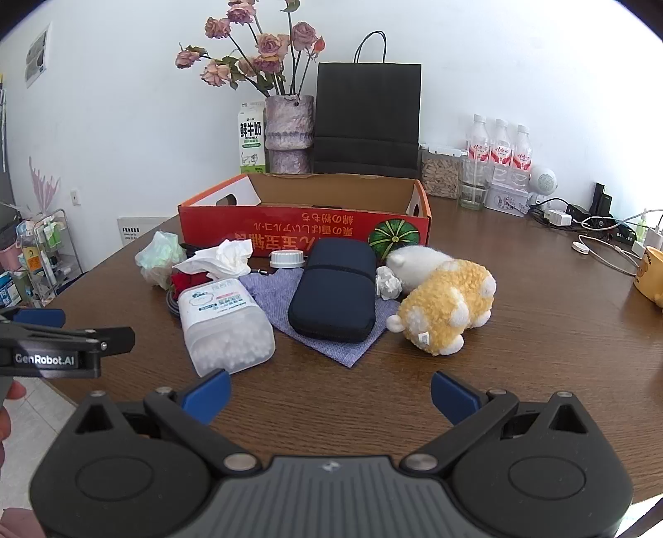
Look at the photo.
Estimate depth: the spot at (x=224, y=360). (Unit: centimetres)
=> Depth: 21.5 centimetres.
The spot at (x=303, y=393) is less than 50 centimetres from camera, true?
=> Yes.
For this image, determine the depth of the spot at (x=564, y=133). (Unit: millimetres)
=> 571 millimetres from the camera.
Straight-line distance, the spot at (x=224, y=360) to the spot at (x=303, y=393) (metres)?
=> I'd say 0.063 metres.
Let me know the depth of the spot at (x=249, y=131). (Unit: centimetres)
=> Looks like 72.5 centimetres.
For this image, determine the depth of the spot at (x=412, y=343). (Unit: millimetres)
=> Close to 258 millimetres.
